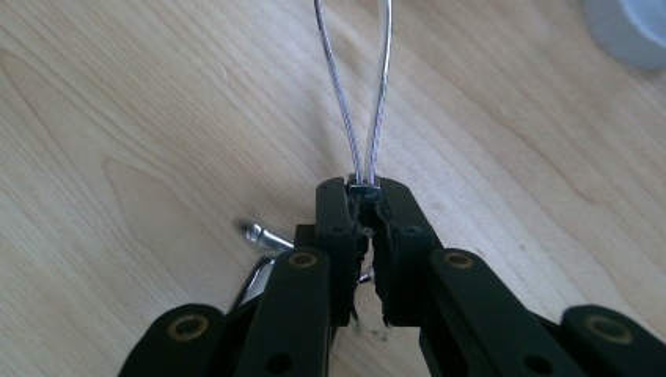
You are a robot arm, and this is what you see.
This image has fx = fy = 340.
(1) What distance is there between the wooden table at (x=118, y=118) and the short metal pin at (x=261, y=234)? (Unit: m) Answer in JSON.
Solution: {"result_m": 0.071}
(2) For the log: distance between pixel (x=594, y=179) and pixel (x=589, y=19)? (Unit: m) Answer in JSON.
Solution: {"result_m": 0.065}
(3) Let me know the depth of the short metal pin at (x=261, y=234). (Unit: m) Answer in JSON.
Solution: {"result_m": 0.132}
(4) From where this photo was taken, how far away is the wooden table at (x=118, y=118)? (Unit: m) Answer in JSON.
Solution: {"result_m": 0.131}
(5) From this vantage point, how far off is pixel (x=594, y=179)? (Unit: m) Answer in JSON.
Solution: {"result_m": 0.138}
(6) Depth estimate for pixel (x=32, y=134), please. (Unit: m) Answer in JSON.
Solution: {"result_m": 0.130}
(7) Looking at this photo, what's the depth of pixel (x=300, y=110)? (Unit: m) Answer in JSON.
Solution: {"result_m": 0.134}
